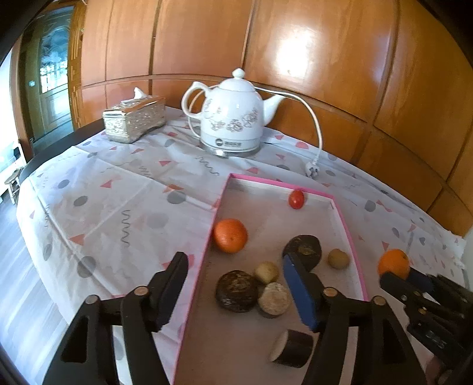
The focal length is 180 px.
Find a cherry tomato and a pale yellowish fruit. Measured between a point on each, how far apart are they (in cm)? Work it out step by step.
Cherry tomato: at (296, 198), depth ~ 27.2 cm
Pale yellowish fruit: at (267, 272), depth ~ 17.3 cm
Offset across the image ~ 10.0 cm
Depth offset = 27.2 - 17.3 = 9.9 cm
Total distance = sqrt(offset across the image**2 + depth offset**2) = sqrt(10.0**2 + 9.9**2) = 14.1 cm
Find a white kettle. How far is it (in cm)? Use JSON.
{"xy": [233, 118], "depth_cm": 33.8}
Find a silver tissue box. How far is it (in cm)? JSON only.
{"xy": [134, 118], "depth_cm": 38.1}
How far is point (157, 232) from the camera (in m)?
0.22
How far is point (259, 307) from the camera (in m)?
0.15
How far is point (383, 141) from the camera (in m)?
0.36
